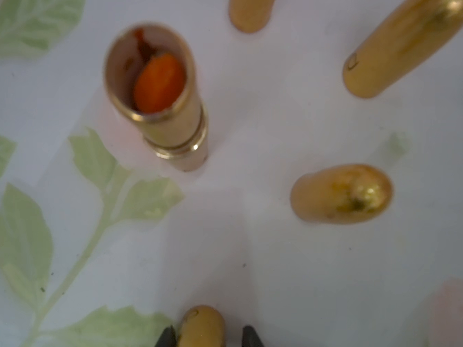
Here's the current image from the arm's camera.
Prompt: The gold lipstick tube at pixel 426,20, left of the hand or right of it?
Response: Right!

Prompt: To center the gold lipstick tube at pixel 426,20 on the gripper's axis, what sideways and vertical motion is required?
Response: Go 6.0 cm to the right and 10.2 cm up.

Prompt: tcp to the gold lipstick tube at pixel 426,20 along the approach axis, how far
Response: Something like 1.7 cm.

